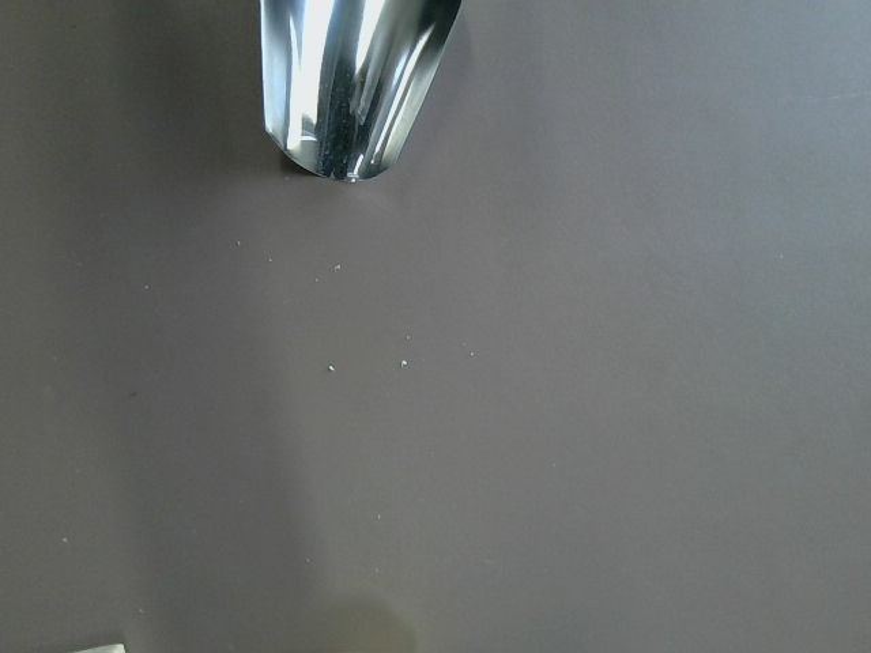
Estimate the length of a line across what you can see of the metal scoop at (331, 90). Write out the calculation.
Physical size ≈ 8.0 cm
Endpoints: (263, 90), (428, 90)
Size in the image = 428 - 263 = 165 px
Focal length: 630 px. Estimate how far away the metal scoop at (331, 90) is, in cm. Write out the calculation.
Depth = focal length · physical size / size in the image = 630 · 8.0 / 165 = 30.5 cm
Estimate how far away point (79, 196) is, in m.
0.329
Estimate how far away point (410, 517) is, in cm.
35.5
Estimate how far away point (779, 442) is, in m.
0.366
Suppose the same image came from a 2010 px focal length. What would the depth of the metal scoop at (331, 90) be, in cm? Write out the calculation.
Depth = focal length · physical size / size in the image = 2010 · 8.0 / 165 = 97.5 cm
